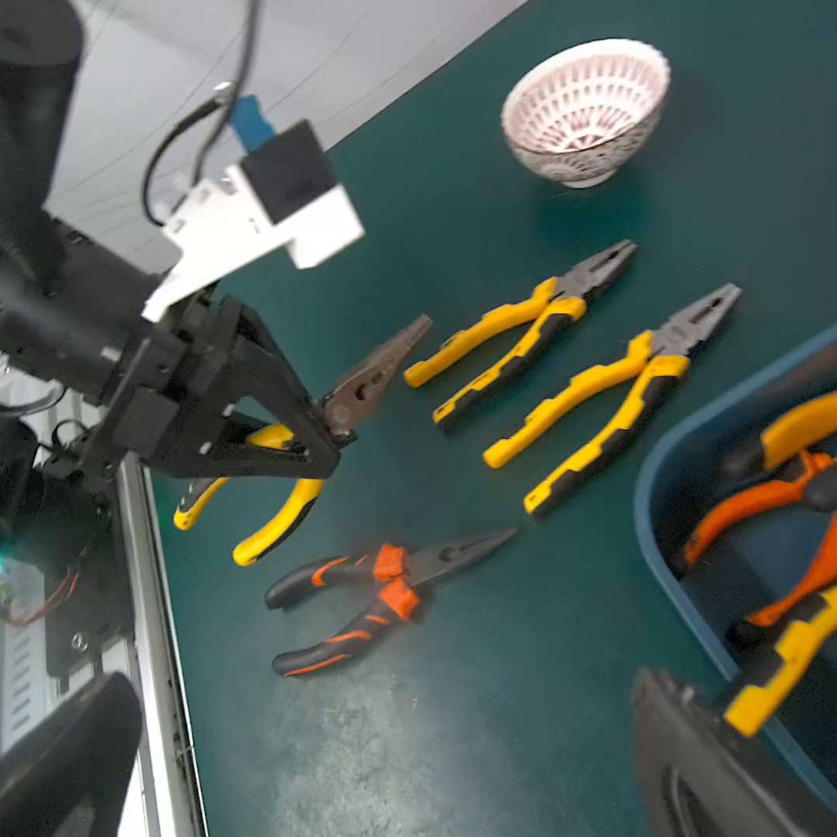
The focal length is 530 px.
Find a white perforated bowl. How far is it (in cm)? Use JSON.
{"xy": [581, 111], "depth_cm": 42.0}
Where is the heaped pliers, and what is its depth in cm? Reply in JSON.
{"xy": [560, 299], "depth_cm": 36.4}
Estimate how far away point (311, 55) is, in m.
0.555
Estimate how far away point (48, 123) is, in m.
0.161
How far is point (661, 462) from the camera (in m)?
0.241
